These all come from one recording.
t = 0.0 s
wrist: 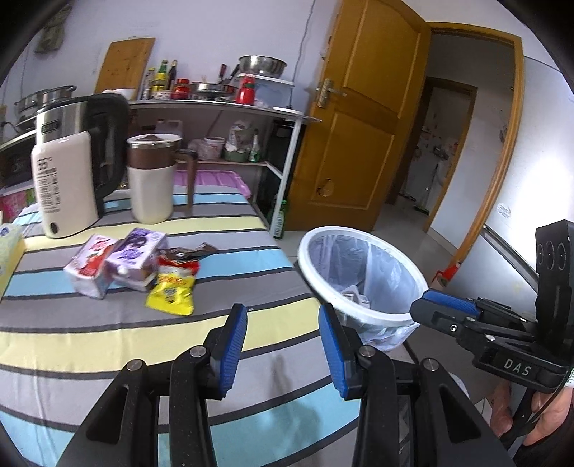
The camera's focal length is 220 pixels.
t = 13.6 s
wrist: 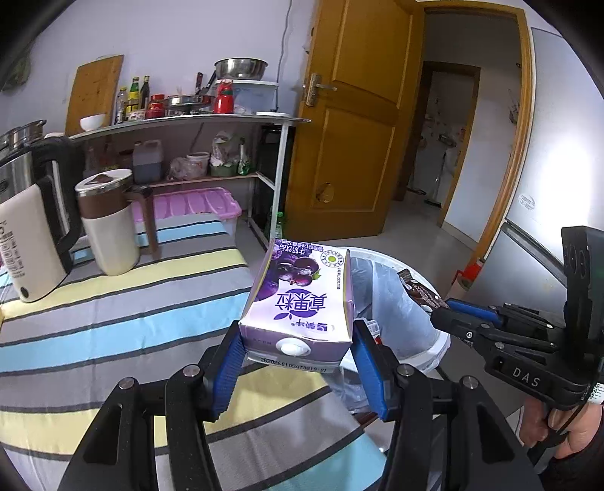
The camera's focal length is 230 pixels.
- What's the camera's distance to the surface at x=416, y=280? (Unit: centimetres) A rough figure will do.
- 19 centimetres.
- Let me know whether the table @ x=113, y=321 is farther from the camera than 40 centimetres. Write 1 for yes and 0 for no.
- 0
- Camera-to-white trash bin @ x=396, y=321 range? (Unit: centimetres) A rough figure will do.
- The camera is 38 centimetres from the white trash bin @ x=396, y=321.
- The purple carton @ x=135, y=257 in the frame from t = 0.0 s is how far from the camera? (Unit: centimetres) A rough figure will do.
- About 20 centimetres.
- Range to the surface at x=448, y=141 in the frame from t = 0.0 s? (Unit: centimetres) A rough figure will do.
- It's roughly 248 centimetres from the lens.
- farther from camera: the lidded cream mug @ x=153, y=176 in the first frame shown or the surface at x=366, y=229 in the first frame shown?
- Looks like the surface at x=366, y=229 in the first frame shown.
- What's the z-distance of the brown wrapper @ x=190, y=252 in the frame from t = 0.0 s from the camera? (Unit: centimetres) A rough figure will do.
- The depth is 25 centimetres.
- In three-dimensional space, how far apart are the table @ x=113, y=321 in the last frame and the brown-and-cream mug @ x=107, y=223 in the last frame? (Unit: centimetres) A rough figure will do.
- I get 12 centimetres.
